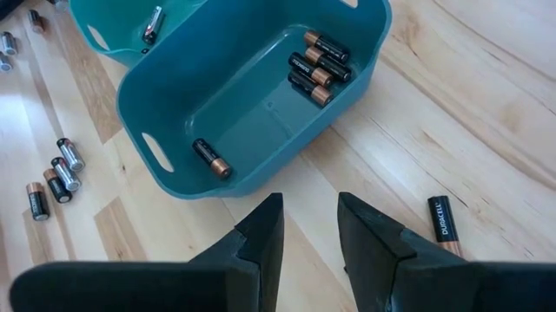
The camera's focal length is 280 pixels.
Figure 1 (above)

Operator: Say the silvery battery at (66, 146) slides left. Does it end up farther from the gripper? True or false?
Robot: true
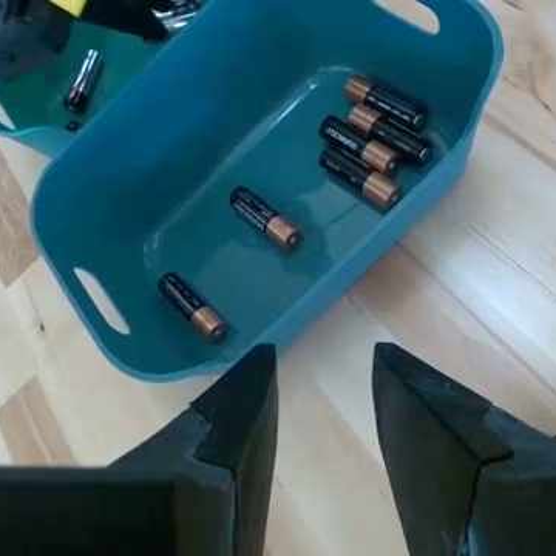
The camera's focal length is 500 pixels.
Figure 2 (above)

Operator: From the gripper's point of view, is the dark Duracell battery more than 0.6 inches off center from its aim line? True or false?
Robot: true
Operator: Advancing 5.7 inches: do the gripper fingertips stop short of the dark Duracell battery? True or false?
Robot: true
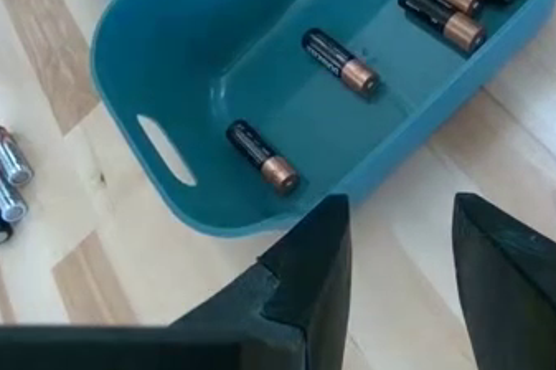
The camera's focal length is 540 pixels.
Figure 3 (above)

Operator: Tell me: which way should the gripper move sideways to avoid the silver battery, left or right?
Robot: right
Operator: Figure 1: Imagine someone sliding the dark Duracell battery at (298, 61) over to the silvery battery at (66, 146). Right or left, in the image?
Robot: left
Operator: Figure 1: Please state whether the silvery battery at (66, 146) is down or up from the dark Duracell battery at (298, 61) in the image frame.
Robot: down
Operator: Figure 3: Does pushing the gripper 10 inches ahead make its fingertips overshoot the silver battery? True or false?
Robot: true
